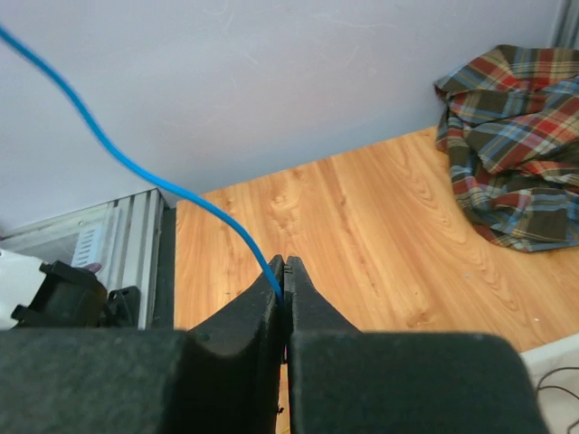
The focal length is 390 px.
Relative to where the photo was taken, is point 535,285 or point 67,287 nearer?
point 67,287

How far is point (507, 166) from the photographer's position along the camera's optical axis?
496 millimetres

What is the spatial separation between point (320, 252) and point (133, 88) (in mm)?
359

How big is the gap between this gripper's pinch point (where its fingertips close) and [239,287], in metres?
0.373

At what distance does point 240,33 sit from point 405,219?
34.5 cm

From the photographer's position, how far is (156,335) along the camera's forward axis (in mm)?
34

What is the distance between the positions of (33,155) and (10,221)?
155 mm

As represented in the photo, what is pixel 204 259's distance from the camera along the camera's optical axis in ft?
1.821

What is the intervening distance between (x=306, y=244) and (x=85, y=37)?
399mm

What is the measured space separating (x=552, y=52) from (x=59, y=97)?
0.734 meters

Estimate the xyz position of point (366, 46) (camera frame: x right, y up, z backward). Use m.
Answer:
(0.118, 0.259, -0.582)

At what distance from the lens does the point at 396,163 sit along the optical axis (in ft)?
1.989

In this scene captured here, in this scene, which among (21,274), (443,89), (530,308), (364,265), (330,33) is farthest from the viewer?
(443,89)

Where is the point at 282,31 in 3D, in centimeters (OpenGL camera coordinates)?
(-0.9, 26.3, -54.8)

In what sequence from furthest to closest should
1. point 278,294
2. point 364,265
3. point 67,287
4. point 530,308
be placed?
point 364,265 > point 530,308 > point 67,287 > point 278,294

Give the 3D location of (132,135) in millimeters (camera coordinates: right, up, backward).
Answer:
(-246, 129, -618)

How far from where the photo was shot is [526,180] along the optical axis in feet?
1.611

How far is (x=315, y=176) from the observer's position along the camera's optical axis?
62.7cm

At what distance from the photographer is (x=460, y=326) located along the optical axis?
408mm

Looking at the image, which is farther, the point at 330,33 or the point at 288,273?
the point at 330,33

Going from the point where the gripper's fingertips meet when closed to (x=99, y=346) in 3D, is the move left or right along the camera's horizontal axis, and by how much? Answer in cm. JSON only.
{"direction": "left", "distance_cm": 1.6}

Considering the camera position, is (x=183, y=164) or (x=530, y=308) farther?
(x=183, y=164)

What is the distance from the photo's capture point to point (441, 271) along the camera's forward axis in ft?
1.504

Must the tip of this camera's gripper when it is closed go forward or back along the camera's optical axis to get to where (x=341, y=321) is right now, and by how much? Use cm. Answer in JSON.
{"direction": "back", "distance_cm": 6.3}

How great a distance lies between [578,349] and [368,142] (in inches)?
18.81

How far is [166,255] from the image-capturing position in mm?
587

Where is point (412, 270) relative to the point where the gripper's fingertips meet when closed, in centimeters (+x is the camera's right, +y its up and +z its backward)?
(15.0, -4.7, -31.8)
